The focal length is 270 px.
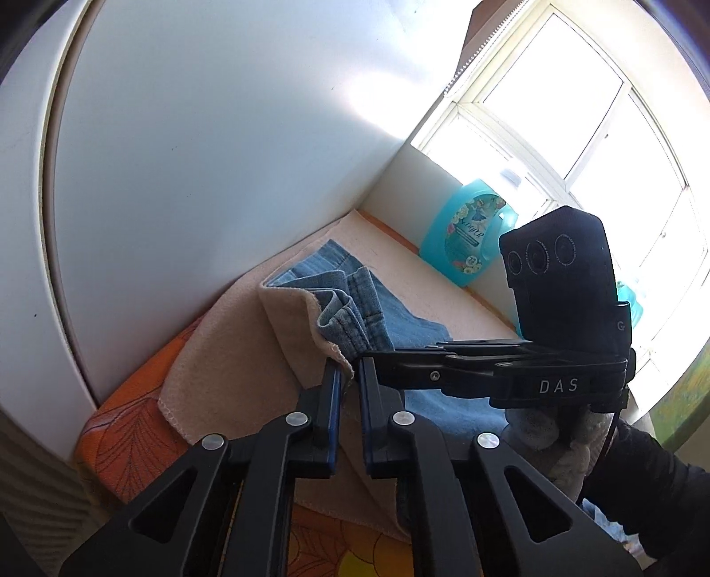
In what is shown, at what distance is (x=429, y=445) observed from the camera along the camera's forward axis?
0.063 meters

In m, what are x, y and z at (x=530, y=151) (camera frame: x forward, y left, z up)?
(0.966, -0.875, 0.702)

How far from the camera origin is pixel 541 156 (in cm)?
95.5

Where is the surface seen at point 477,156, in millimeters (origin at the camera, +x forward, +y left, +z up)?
(1111, -627, 685)

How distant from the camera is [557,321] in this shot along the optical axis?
4.58 inches

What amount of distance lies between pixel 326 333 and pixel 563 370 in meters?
0.116

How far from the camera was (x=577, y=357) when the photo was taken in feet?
0.328

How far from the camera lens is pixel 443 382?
120mm

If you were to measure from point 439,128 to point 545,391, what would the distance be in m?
1.357

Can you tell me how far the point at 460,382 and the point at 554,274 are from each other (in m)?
0.074

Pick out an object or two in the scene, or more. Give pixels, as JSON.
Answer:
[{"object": "turquoise detergent bottle", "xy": [466, 235]}, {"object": "pants", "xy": [350, 319]}, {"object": "orange floral cover", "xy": [129, 426]}, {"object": "beige cloth", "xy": [231, 368]}]

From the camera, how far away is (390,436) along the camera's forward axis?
0.074m

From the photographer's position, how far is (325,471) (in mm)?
65

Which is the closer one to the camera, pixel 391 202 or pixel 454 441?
pixel 454 441

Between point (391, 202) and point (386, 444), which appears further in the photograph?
point (391, 202)

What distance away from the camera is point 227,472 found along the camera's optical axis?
0.198 ft

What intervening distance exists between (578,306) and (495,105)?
1.352 meters

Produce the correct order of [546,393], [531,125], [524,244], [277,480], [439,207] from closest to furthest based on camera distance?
[277,480]
[546,393]
[524,244]
[439,207]
[531,125]
